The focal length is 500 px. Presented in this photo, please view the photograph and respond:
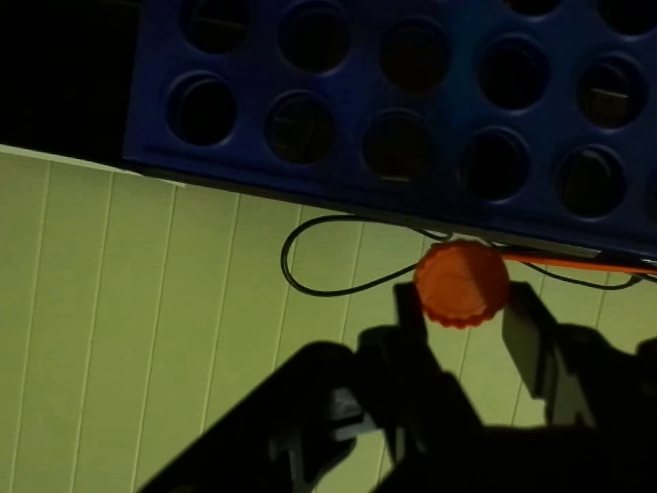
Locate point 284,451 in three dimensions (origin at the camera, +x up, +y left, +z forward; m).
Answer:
(-0.038, 0.008, 0.095)

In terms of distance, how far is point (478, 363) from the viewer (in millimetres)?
656

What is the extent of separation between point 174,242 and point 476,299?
0.599 m

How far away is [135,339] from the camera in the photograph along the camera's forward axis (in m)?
0.718

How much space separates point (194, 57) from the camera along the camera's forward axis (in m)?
0.174

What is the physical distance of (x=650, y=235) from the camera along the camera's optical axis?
170 mm

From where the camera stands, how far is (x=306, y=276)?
675 mm

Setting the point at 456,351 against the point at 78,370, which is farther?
the point at 78,370

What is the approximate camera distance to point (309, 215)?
26.24 inches

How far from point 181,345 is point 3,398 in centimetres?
27.0

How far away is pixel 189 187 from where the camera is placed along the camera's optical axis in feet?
2.242

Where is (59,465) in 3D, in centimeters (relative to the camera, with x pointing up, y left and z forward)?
(-31.4, 38.3, 75.6)

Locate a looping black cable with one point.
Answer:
(284, 259)

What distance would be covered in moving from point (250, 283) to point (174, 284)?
105 mm

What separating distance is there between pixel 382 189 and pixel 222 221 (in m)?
0.529

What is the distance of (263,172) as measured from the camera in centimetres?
18.0
